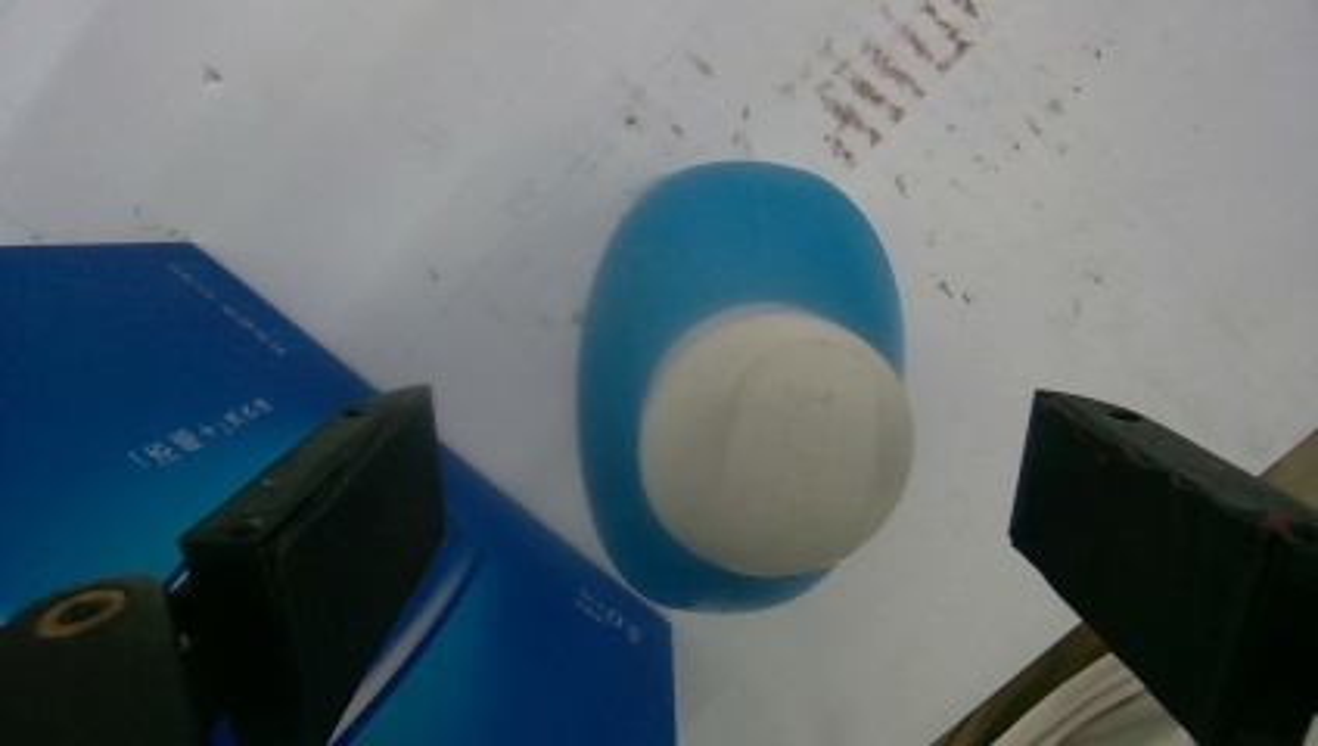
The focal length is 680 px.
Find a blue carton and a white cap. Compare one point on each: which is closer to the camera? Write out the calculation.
Blue carton: pixel (166, 383), depth ≈ 18.3 cm
White cap: pixel (775, 421), depth ≈ 7.1 cm
Compare the depths: 7.1 < 18.3
Closer to the camera: white cap
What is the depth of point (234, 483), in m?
0.173
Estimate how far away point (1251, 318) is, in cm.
27.2
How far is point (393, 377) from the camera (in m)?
0.269
